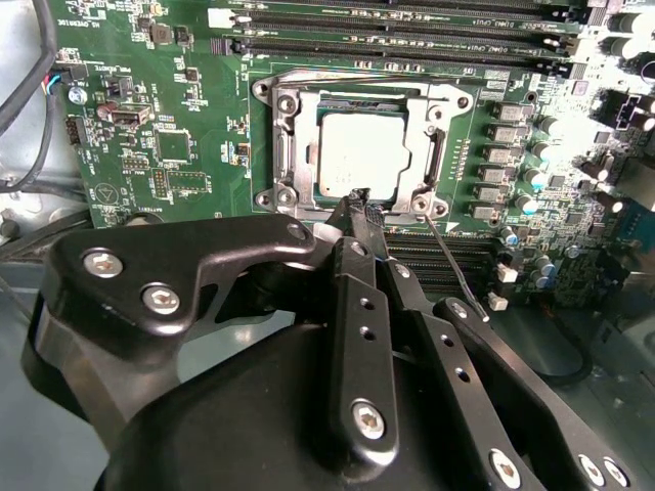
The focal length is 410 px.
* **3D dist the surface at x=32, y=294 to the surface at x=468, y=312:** 9.5 inches
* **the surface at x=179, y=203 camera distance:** 8.6 inches
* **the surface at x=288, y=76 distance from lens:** 7.2 inches
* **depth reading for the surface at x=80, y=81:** 7.3 inches
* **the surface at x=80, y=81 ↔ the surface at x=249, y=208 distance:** 3.8 inches
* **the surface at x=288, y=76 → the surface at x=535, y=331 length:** 7.7 inches
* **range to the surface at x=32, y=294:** 9.2 inches
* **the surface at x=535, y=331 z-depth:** 9.2 inches
